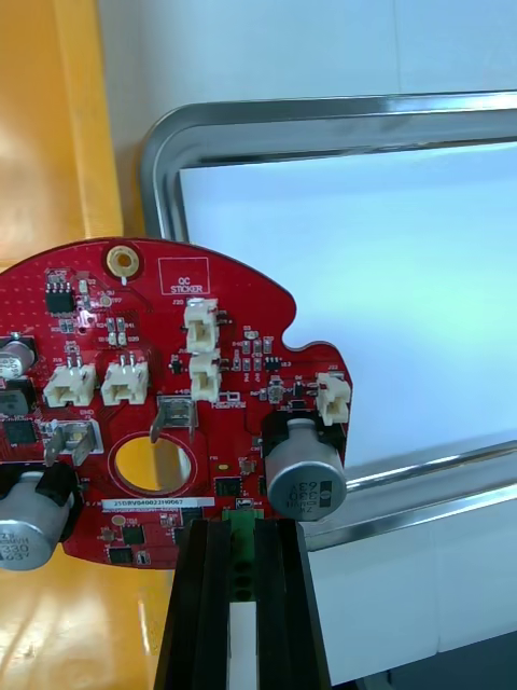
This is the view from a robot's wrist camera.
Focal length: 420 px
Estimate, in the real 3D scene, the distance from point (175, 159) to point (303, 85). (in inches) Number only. 3.7
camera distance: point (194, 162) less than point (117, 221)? No
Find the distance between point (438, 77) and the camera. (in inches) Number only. 10.7
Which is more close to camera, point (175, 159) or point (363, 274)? point (175, 159)
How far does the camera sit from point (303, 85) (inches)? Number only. 10.1
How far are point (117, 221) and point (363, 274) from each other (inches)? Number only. 6.2
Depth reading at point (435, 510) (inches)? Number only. 10.4
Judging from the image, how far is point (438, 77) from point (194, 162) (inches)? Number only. 6.8
